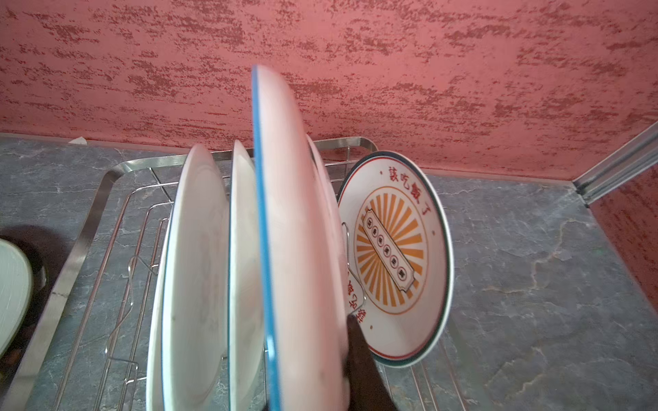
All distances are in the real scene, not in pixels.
* **the spot at (185, 114) to the spot at (540, 362) dist:** 58.5cm
* **true distance the spot at (365, 106) to the spot at (341, 17):** 11.4cm
* **the spot at (540, 362) camera range:** 26.8cm
* **farther target (the spot at (341, 17), the spot at (522, 290)):** The spot at (522, 290)
* **farther from camera (the spot at (185, 114) vs the spot at (360, 163)):** The spot at (185, 114)
* **the spot at (365, 106) observed depth:** 34.8cm
